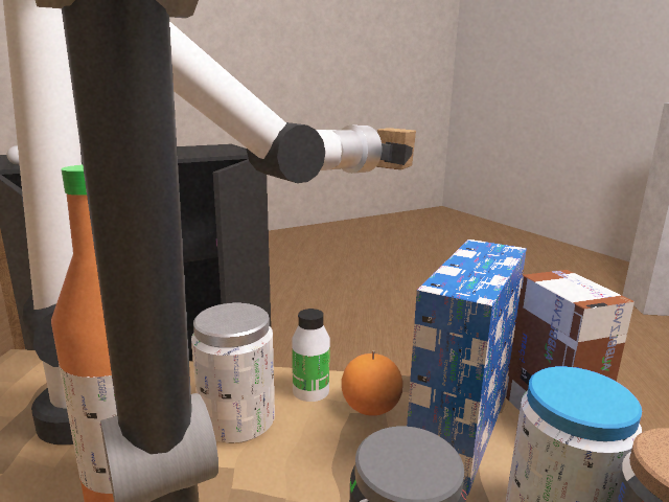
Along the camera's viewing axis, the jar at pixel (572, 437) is 36.1 cm out.
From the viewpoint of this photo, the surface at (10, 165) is 126.3 cm away.
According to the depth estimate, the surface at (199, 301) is 188.5 cm from the camera.
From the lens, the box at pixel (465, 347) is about 42.1 cm away.
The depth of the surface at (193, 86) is 50.1 cm.
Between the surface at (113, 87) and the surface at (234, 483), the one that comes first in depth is the surface at (113, 87).
